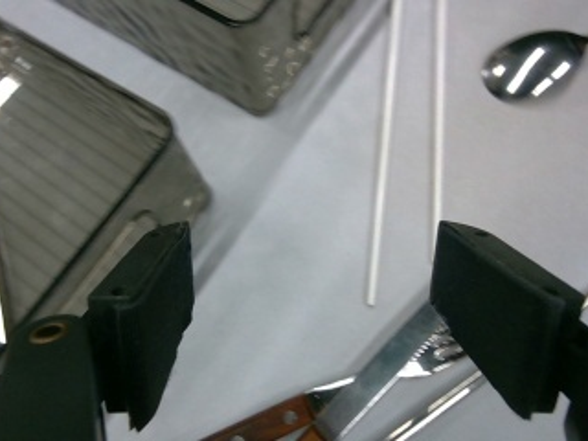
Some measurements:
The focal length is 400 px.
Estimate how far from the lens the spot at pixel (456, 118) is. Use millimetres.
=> Roughly 231 millimetres
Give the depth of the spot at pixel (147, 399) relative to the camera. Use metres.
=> Roughly 0.069 metres
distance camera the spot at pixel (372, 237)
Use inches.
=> Roughly 8.5 inches
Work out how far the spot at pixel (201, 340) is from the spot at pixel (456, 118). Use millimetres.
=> Roughly 188 millimetres
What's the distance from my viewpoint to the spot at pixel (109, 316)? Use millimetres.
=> Roughly 64 millimetres
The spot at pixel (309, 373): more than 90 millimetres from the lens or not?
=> Yes
